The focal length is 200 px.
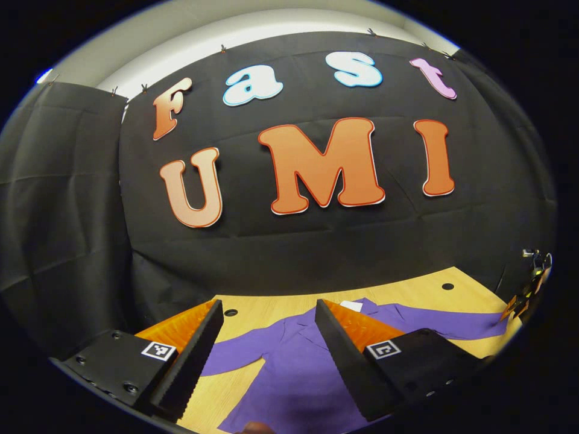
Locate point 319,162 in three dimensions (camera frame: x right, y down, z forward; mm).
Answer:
(95, -188, 562)

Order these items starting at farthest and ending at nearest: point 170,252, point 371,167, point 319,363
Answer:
point 170,252
point 371,167
point 319,363

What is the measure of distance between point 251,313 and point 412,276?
0.684 meters

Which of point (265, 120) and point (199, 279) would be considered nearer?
point (265, 120)

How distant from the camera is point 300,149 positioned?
56.5 centimetres

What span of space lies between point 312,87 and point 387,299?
2.886ft

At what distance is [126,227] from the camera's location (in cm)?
74.6

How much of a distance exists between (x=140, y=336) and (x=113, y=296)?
96.3cm

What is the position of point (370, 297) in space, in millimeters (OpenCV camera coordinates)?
(318, 341, 632)

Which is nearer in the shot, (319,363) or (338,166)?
(319,363)

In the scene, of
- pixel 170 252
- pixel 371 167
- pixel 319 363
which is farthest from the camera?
pixel 170 252

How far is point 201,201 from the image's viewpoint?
678 millimetres

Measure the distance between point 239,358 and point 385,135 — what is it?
86.0cm

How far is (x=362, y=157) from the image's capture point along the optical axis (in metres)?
0.532

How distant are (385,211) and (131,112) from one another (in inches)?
54.91

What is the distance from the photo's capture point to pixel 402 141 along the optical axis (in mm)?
492

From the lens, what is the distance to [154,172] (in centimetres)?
70.5

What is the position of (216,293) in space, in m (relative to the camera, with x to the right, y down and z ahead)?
(-0.339, 0.414, 0.807)

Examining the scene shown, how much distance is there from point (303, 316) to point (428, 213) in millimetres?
584

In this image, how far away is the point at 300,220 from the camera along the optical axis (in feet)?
2.055

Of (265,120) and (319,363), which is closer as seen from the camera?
(319,363)

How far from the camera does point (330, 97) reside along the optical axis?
505 millimetres

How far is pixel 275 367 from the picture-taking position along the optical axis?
355 mm
